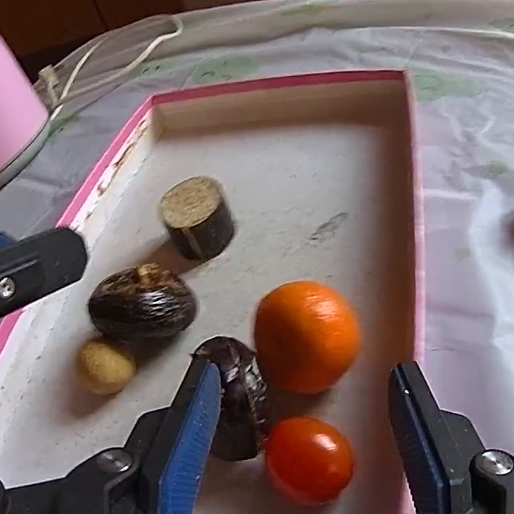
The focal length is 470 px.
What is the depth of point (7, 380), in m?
0.191
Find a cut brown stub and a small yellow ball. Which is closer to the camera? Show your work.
Cut brown stub: pixel (198, 220), depth ≈ 22.0 cm
Small yellow ball: pixel (106, 366), depth ≈ 18.0 cm
Compare the depths: 18.0 < 22.0
Answer: small yellow ball
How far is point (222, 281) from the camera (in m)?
0.226
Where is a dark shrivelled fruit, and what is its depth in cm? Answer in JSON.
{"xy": [144, 302], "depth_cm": 18.4}
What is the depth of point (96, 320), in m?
0.186
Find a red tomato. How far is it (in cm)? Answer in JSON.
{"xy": [310, 460], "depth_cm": 13.5}
